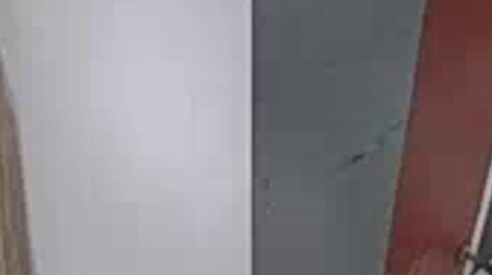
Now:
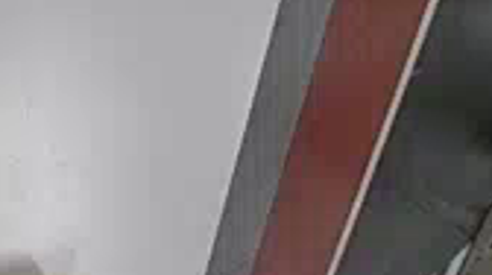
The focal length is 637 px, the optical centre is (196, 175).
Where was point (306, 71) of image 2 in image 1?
out of view
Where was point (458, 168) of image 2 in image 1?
out of view
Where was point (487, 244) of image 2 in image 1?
out of view
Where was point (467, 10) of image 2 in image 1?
out of view
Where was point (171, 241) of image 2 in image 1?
out of view
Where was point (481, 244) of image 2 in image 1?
out of view
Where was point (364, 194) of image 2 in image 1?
out of view
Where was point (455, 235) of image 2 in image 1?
out of view
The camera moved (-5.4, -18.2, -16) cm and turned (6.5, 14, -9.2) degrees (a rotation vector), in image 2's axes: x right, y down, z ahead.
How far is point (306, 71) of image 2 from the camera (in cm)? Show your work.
Same point in image 1: out of view, so can't triangulate
Estimated depth ≈ 223.9 cm
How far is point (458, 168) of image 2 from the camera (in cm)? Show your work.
Same point in image 1: out of view, so can't triangulate
Estimated depth ≈ 454.3 cm
